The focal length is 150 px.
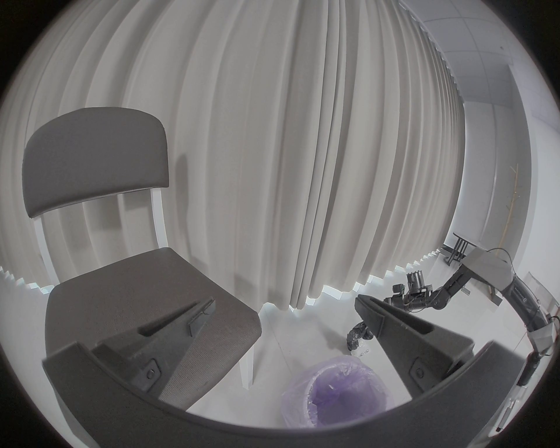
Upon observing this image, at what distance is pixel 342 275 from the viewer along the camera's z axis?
2.790 ft

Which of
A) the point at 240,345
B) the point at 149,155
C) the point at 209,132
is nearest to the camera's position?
the point at 240,345

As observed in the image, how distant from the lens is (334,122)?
0.453 meters

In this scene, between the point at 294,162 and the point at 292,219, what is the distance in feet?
0.685

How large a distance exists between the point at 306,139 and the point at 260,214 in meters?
0.297

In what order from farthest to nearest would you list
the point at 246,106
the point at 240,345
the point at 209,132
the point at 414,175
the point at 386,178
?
the point at 414,175 → the point at 386,178 → the point at 246,106 → the point at 209,132 → the point at 240,345

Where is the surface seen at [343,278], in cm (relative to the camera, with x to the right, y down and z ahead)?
(39.1, 33.1, 85.0)

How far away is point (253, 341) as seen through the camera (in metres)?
0.190

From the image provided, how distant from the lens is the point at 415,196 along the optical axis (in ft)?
2.912

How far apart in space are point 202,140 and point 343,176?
0.540 metres

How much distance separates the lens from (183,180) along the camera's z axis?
0.439 meters

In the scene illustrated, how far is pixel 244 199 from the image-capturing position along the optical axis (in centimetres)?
50.4

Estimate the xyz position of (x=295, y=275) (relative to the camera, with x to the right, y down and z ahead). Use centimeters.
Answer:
(7.1, 22.7, 65.2)

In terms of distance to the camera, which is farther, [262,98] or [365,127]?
[365,127]

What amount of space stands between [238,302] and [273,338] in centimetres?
49.1

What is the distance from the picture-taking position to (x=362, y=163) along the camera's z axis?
0.627 metres

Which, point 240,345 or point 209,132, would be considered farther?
point 209,132

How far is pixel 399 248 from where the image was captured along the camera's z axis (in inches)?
40.91

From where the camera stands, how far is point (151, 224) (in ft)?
1.334

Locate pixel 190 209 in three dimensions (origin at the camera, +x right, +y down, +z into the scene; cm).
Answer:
(-29.3, -4.9, 44.7)

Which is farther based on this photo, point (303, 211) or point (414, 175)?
point (414, 175)

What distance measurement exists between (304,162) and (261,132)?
17.0 centimetres

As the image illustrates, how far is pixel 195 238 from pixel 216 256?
10.8 centimetres
